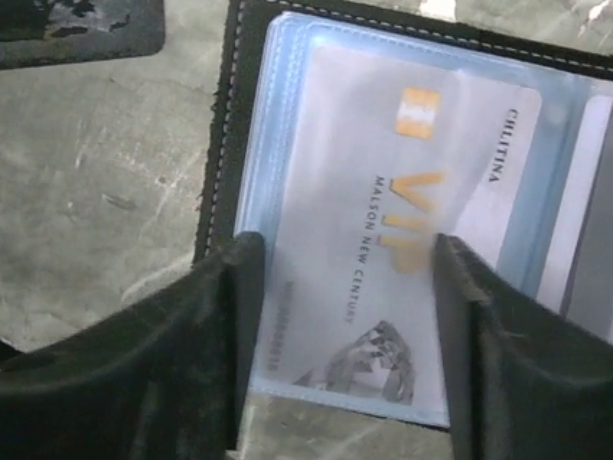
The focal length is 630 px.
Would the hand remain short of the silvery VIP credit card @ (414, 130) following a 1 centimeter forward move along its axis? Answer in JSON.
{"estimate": true}
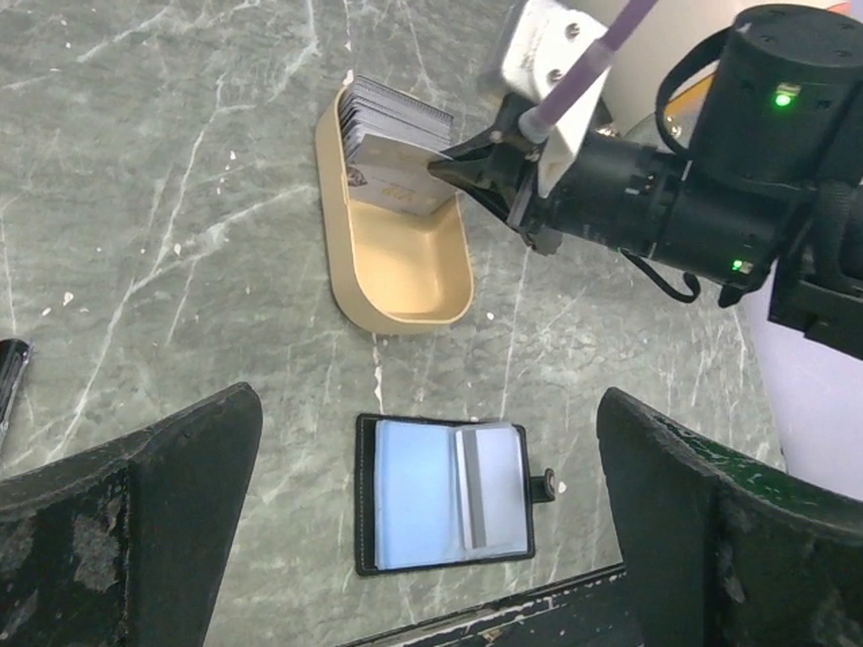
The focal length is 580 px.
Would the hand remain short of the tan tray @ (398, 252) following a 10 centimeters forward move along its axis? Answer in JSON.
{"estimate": true}
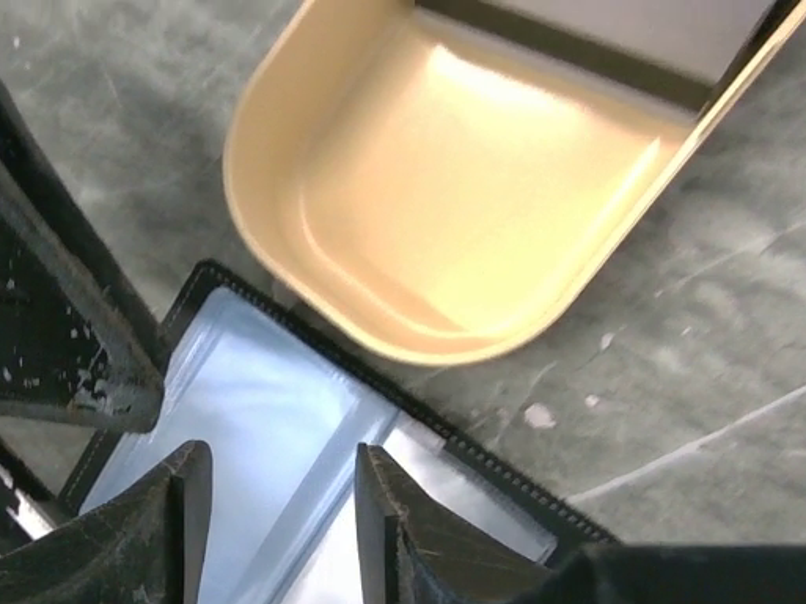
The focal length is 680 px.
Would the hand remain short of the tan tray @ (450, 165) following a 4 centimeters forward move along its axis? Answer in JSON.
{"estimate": true}
